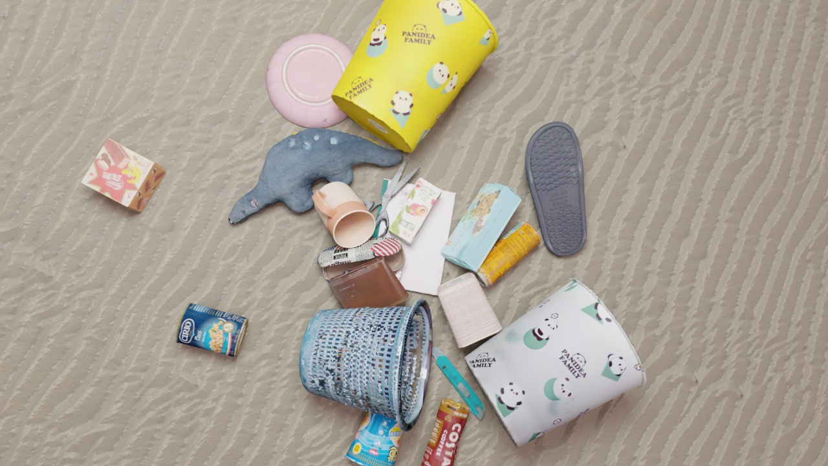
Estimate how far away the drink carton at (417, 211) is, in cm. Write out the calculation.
Endpoints: (426, 180), (393, 234)
Actual size ~ 12.3 cm
Apparent size = sqrt((426 - 393)**2 + (234 - 180)**2) = 63 px
Focal length ~ 590 px
Depth = focal length * actual size / apparent size = 590 * 12.3 / 63 = 115.2 cm
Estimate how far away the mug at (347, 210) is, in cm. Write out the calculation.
Endpoints: (327, 183), (363, 243)
Actual size ~ 12.9 cm
Apparent size = sqrt((363 - 327)**2 + (243 - 183)**2) = 70 px
Depth = focal length * actual size / apparent size = 590 * 12.9 / 70 = 108.7 cm
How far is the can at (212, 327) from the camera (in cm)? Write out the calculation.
Endpoints: (180, 321), (243, 338)
Actual size ~ 11.9 cm
Apparent size = sqrt((243 - 180)**2 + (338 - 321)**2) = 65 px
Depth = focal length * actual size / apparent size = 590 * 11.9 / 65 = 108.0 cm
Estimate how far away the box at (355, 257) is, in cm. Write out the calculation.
Endpoints: (317, 263), (403, 252)
Actual size ~ 16.2 cm
Apparent size = sqrt((403 - 317)**2 + (263 - 252)**2) = 87 px
Depth = focal length * actual size / apparent size = 590 * 16.2 / 87 = 109.9 cm
